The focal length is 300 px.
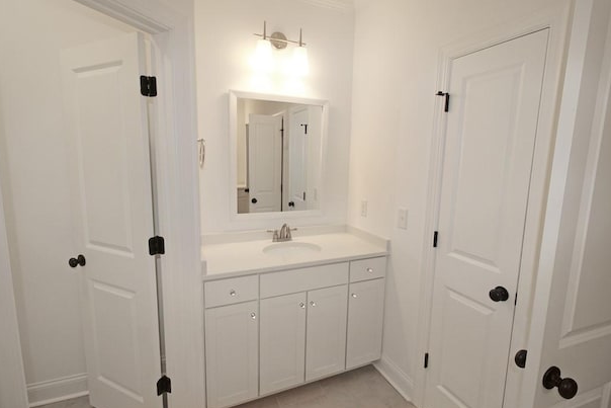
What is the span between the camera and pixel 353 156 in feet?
7.82

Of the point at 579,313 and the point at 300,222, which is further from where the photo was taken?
the point at 300,222

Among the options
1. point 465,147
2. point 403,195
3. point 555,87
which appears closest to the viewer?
point 555,87

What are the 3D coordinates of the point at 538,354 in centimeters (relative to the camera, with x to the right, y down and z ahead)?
(60, 39, 77)

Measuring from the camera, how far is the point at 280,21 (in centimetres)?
208

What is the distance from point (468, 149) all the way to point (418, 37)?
75cm

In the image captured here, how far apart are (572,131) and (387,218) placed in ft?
4.52

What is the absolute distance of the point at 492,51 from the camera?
4.33 ft

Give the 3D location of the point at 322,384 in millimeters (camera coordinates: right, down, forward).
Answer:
(112, 1217, 2027)

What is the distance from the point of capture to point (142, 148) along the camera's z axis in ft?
4.37

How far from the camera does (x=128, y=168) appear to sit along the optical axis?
1.36 metres

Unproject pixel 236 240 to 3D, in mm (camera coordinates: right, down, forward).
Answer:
(-494, 258, 2115)

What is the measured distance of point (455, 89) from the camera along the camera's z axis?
150cm

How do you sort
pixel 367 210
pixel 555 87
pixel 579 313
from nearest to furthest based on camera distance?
pixel 579 313
pixel 555 87
pixel 367 210

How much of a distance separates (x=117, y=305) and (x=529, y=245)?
193cm

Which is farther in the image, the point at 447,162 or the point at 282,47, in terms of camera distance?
the point at 282,47

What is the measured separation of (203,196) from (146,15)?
111 centimetres

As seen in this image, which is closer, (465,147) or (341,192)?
(465,147)

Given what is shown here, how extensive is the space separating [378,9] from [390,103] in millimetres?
686

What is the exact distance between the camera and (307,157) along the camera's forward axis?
7.59ft

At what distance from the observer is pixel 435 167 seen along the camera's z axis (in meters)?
1.62

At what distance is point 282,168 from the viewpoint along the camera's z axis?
2.28 metres

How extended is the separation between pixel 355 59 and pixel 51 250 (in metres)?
2.40
